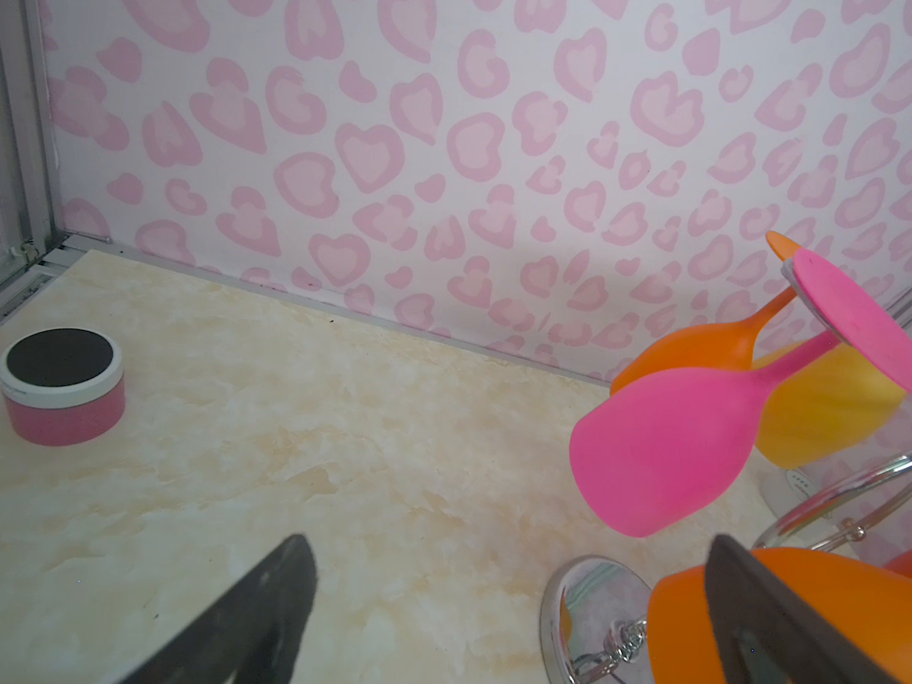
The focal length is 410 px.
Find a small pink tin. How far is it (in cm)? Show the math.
Pixel: (59, 373)
Edges: (57, 328), (65, 445)
Apparent size = sqrt((65 - 57)^2 + (445 - 328)^2) = 117 px
Physical size: about 8.0 cm
Distance from the camera = focal length * physical size / apparent size = 410 * 8.0 / 117 = 28.0 cm
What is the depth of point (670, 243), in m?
0.598
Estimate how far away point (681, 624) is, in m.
0.194
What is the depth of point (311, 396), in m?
0.429
